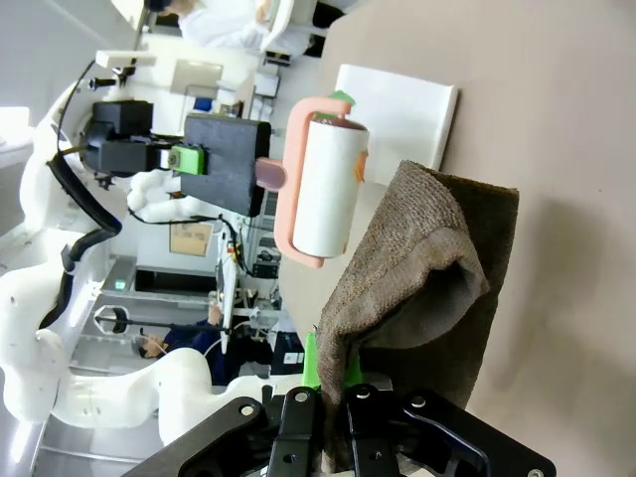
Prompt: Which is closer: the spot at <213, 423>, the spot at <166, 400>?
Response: The spot at <213, 423>.

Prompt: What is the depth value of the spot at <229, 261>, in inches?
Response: 91.6 inches.

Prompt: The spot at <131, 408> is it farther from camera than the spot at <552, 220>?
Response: Yes.

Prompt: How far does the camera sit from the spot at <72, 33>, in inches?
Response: 96.0 inches.

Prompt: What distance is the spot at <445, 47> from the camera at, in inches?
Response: 12.4 inches.

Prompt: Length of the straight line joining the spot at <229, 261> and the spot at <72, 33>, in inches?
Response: 108.5 inches.

